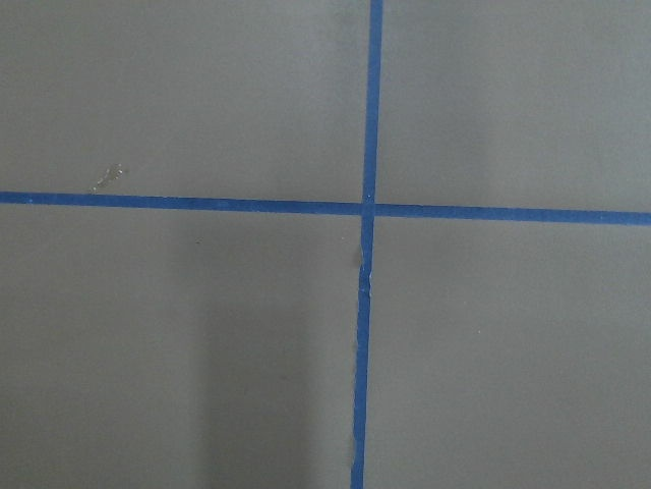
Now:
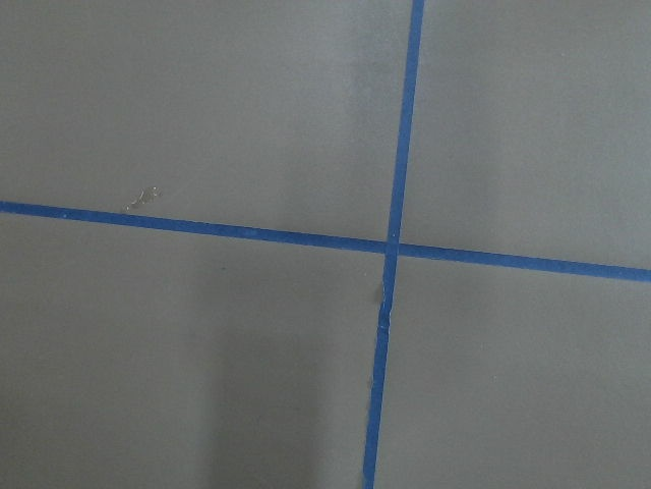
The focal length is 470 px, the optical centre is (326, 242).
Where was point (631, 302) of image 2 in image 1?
[614, 246]
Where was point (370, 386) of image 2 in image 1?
[355, 349]
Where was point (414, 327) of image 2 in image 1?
[395, 288]
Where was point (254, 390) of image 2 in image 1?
[240, 362]
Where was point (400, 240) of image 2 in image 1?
[376, 201]
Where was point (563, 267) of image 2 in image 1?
[543, 216]
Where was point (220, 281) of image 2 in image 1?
[195, 256]
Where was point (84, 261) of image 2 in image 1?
[56, 245]
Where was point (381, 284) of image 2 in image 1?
[360, 247]
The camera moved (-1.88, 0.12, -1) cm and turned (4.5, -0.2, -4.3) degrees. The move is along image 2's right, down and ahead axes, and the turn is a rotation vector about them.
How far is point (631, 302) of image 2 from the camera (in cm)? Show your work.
In image 1: (614, 246)
Lens distortion: small
Corrected for the turn = (614, 246) rotated by (-4.5, 0.2, 4.3) degrees = (615, 305)
Disparity in x = 615 - 631 = -16 px
Pixels from centre = 615 - 326 = 289 px
Depth = (focal length × move right - pixels from centre × move ahead) / disparity = (470 × (-1.88) - 289 × (-1)) / (-16) = (-883.6 - (-289)) / (-16) = -594.6 / (-16) = 37.2 cm
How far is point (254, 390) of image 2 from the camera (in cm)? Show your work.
In image 1: (240, 362)
Lens distortion: small
Corrected for the turn = (240, 362) rotated by (-4.5, 0.2, 4.3) degrees = (229, 395)
Disparity in x = 229 - 254 = -25 px
Pixels from centre = 229 - 326 = -97 px
Depth = (focal length × move right - pixels from centre × move ahead) / disparity = (470 × (-1.88) - (-97) × (-1)) / (-25) = (-883.6 - 97) / (-25) = -980.6 / (-25) = 39.2 cm
